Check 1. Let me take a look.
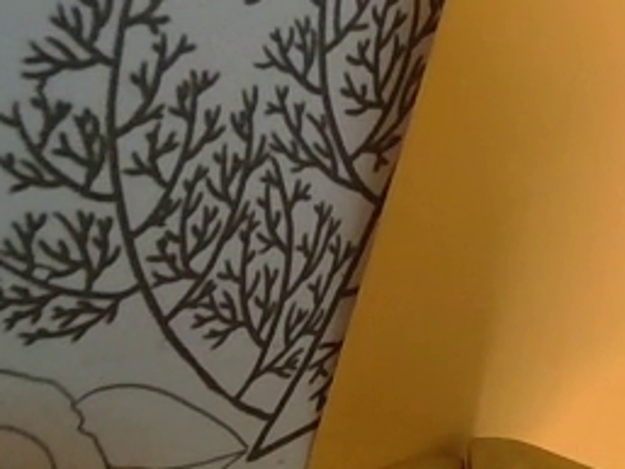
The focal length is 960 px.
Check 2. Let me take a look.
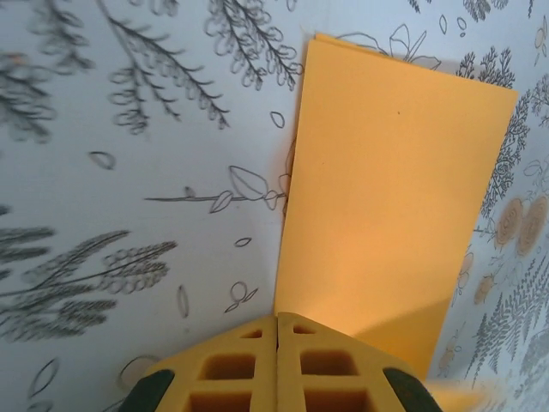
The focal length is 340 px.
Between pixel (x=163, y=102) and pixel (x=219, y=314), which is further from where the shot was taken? pixel (x=219, y=314)
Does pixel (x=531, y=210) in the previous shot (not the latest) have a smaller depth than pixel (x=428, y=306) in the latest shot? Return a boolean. true
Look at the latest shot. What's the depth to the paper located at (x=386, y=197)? 0.104 m
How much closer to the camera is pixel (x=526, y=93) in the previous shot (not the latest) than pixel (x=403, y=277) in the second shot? 0.049 m
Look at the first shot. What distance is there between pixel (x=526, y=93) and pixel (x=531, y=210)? 0.012 m
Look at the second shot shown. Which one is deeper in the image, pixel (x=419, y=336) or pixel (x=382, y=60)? pixel (x=419, y=336)
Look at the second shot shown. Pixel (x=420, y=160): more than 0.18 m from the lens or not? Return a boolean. false
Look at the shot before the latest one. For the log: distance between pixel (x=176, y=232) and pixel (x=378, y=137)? 0.016 m
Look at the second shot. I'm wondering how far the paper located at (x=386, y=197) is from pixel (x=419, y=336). 0.079 m
